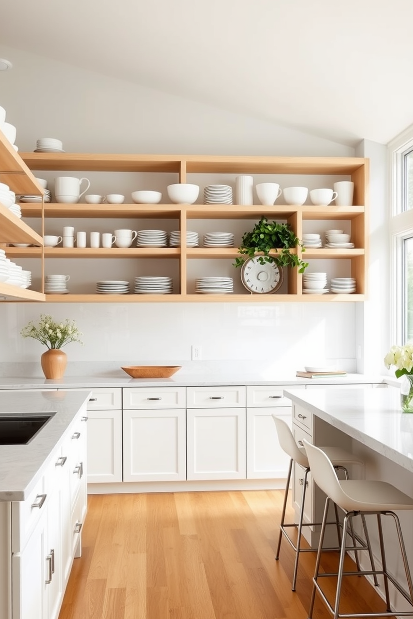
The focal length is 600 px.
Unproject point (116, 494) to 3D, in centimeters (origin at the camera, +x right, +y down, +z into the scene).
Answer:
(-66, 136, 449)

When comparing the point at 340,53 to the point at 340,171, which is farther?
the point at 340,171

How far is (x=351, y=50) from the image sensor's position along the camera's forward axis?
11.9 feet

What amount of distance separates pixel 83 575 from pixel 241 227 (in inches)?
117

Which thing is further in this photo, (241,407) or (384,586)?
(241,407)

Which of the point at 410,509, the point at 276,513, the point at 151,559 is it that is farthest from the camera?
the point at 276,513

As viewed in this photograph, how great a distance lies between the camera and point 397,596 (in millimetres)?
2652

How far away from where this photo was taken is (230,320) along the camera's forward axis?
16.7 ft

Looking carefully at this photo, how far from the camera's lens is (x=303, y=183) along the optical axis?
516cm

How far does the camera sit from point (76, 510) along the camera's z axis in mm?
3129

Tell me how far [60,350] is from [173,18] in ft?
8.34

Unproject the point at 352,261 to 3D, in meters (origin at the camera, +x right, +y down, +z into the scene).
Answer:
(1.24, -0.41, 5.11)

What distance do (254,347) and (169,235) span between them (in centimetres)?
118

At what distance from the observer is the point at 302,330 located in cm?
516

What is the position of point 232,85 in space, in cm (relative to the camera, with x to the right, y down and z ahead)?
(20, -172, 458)

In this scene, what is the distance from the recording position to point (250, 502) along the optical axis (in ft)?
14.1

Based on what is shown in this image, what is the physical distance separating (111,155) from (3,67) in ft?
3.93

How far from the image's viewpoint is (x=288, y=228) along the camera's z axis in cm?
487

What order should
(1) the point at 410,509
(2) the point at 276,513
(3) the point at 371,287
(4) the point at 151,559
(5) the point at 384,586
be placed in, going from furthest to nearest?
(3) the point at 371,287 > (2) the point at 276,513 > (4) the point at 151,559 > (5) the point at 384,586 > (1) the point at 410,509

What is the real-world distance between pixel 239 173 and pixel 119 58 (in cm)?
132

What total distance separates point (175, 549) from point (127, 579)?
17.2 inches

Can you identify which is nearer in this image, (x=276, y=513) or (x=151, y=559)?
(x=151, y=559)

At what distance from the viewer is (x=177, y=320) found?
5.05 metres
